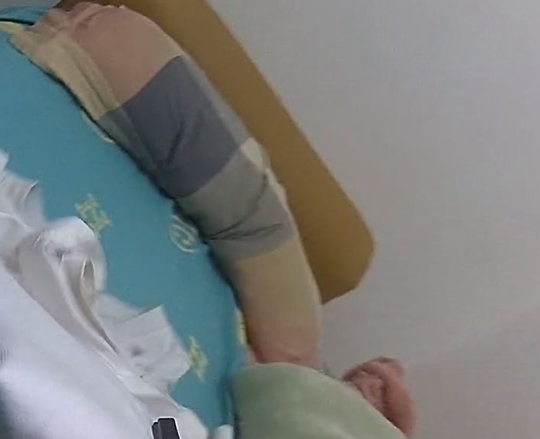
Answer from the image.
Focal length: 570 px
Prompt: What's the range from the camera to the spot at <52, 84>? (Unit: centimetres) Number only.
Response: 65.8

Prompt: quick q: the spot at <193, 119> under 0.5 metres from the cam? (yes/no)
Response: no

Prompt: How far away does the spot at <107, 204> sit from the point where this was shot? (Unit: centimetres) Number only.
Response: 62.1

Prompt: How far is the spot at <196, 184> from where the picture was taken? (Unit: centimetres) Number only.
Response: 78.9

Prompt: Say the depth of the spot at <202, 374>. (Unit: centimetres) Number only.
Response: 61.9

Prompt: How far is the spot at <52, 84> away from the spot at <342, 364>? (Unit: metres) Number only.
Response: 1.075

